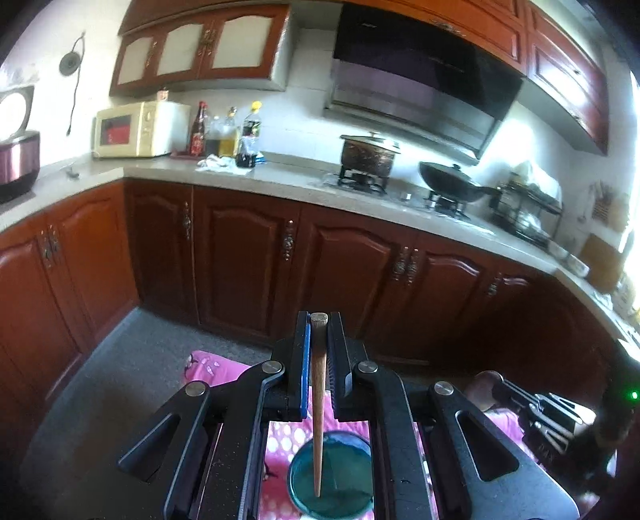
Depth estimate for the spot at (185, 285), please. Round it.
98cm.
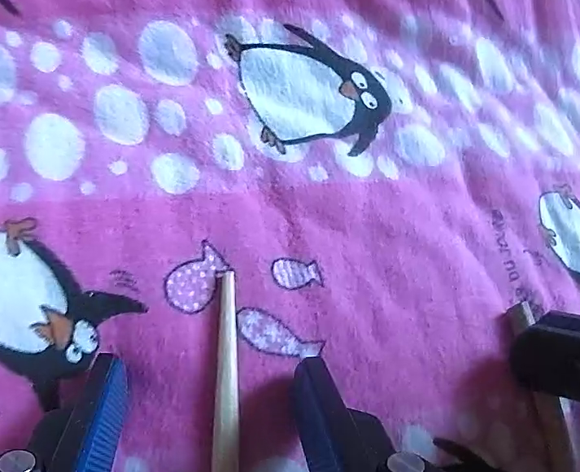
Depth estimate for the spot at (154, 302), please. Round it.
13cm.
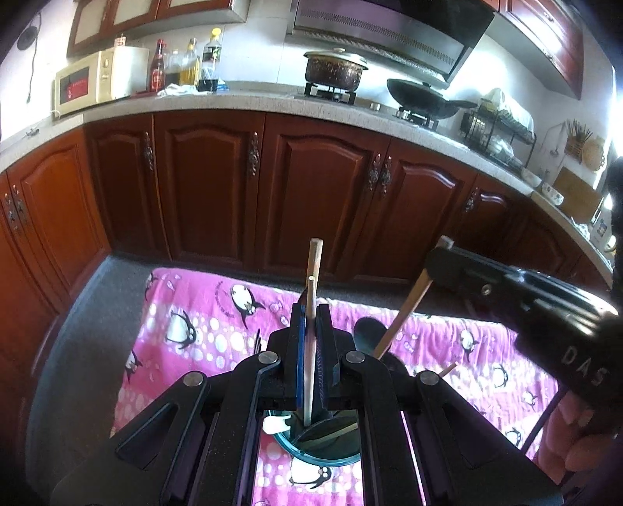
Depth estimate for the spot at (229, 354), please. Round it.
29cm.
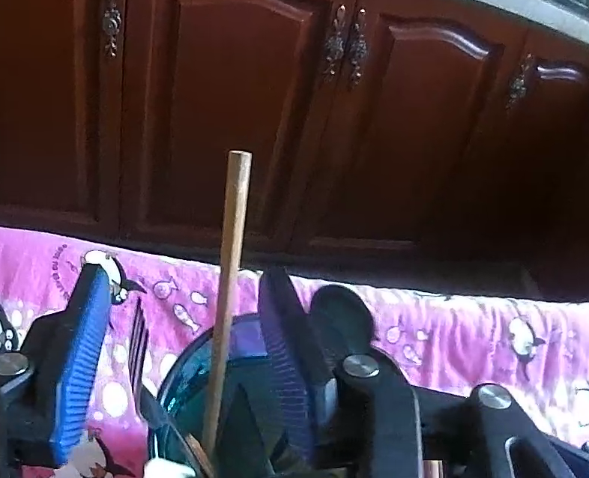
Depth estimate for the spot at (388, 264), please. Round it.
123cm.
